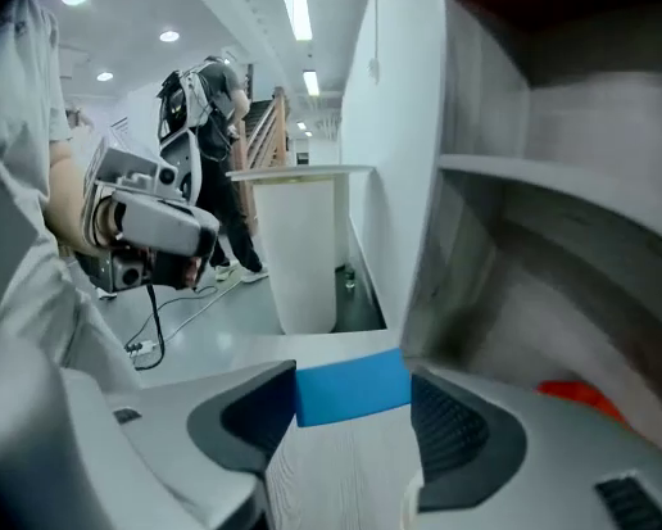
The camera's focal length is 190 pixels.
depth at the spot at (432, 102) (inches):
14
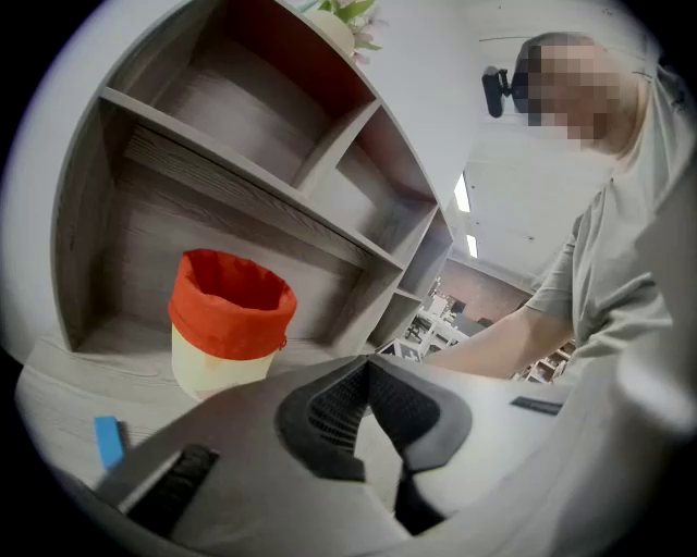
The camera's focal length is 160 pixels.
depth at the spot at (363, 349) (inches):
23
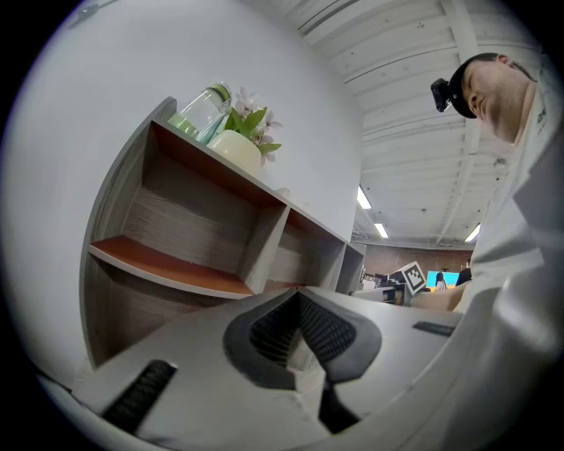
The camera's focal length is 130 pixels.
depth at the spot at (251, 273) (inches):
11
